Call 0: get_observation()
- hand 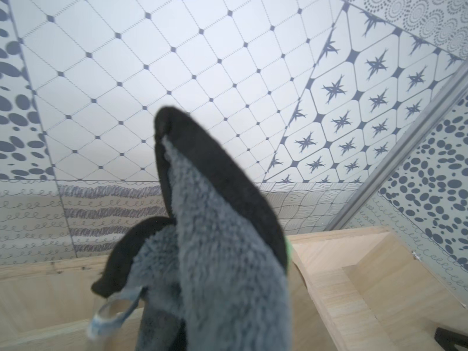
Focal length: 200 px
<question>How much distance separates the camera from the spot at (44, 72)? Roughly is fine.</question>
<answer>Maybe 232mm.</answer>
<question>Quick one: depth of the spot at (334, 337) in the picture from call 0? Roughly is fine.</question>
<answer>I'd estimate 175mm.</answer>
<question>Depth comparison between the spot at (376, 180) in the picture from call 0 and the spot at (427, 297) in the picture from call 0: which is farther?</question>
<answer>The spot at (376, 180) in the picture from call 0, by depth.</answer>
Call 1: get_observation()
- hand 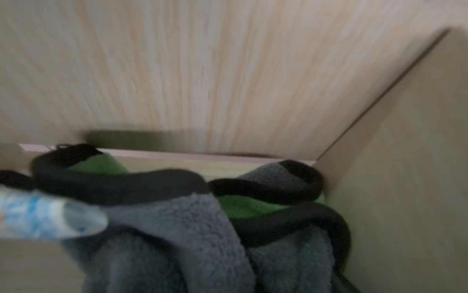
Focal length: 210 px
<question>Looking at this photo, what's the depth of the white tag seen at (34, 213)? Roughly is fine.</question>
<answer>Roughly 61mm.</answer>
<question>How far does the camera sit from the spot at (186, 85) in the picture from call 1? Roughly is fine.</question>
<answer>Its depth is about 74mm.</answer>
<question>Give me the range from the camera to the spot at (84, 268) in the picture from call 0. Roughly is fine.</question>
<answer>That's 151mm.</answer>
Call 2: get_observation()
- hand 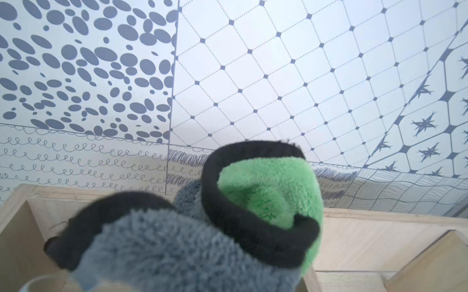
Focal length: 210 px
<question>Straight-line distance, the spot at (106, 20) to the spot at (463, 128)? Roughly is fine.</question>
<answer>Just about 667mm.</answer>
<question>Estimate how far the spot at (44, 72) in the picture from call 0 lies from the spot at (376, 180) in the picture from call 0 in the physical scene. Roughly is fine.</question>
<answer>Around 791mm, point to point.</answer>
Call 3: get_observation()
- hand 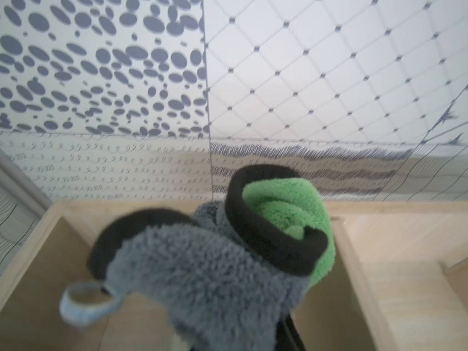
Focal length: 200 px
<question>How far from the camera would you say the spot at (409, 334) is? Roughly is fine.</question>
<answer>Roughly 195mm from the viewpoint.</answer>
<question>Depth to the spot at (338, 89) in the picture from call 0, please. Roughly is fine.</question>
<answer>About 399mm.</answer>
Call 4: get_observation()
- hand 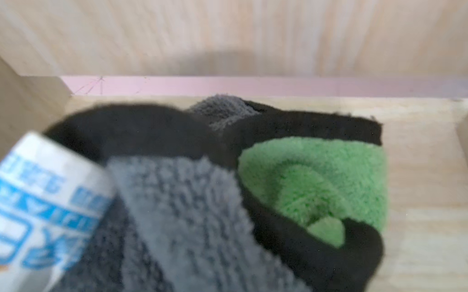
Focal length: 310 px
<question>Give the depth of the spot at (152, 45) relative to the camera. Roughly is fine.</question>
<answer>Somewhere near 118mm.</answer>
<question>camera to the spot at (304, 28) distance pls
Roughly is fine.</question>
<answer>The depth is 104mm.</answer>
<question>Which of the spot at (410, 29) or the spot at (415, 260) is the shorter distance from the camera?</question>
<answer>The spot at (410, 29), it seems.</answer>
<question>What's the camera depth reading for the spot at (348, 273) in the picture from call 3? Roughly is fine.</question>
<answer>125mm from the camera.</answer>
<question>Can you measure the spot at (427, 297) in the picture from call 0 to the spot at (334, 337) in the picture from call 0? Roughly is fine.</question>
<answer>Somewhere around 199mm.</answer>
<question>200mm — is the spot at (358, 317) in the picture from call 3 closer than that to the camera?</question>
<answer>Yep</answer>
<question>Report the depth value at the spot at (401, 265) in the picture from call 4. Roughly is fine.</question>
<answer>Maybe 122mm.</answer>
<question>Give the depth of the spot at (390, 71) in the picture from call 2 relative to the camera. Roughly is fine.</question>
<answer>Depth: 363mm.</answer>
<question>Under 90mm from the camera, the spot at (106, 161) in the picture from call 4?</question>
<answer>Yep</answer>
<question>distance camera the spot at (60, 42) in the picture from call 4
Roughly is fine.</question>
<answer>The camera is 121mm from the spot at (60, 42) in the picture from call 4.</answer>
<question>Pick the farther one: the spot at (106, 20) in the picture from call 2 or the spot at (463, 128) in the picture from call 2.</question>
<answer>Probably the spot at (463, 128) in the picture from call 2.</answer>
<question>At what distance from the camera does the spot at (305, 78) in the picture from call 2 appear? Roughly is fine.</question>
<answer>The depth is 351mm.</answer>
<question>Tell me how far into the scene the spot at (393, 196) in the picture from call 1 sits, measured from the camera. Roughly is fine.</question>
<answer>The camera is 73mm from the spot at (393, 196) in the picture from call 1.</answer>
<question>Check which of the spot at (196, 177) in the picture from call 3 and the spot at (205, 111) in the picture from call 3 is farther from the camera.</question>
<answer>The spot at (196, 177) in the picture from call 3 is the more distant one.</answer>
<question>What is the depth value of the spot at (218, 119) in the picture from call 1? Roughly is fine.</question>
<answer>Estimated at 91mm.</answer>
